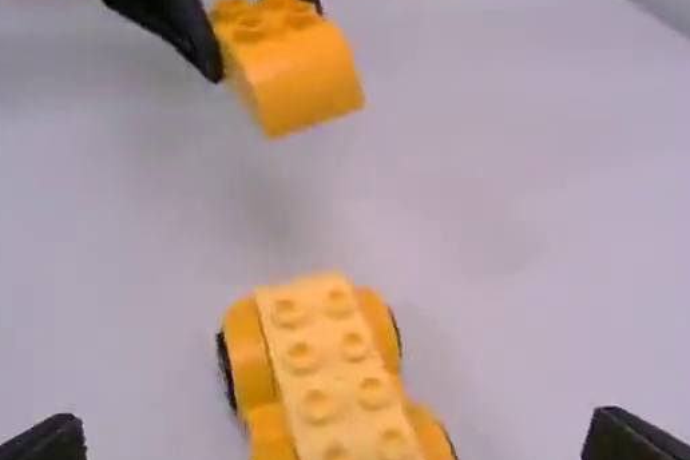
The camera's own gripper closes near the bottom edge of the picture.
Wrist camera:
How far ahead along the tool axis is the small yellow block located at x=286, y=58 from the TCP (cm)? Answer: That'd be 8.4 cm.
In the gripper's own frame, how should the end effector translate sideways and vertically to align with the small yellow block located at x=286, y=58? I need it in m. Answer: In gripper coordinates, pointing the fingers straight at the small yellow block located at x=286, y=58 calls for a shift of 0.014 m to the left and 0.057 m up.
